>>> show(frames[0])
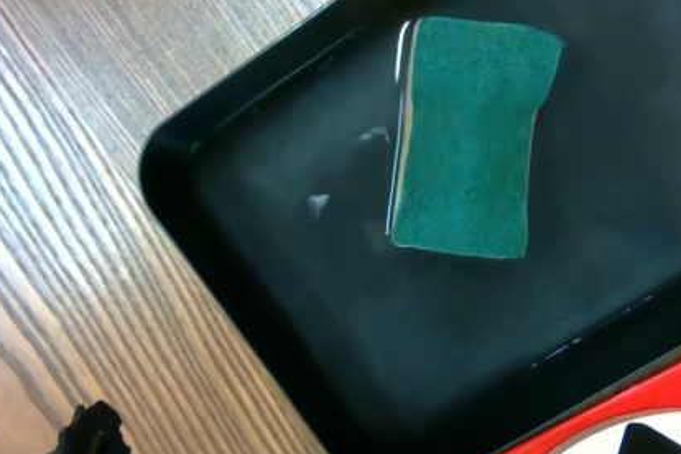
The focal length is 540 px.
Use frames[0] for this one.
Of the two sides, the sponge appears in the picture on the right.
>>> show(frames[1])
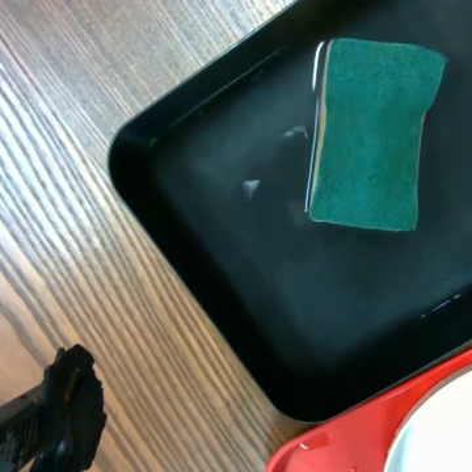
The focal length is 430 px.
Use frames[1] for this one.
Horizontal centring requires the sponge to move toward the left.
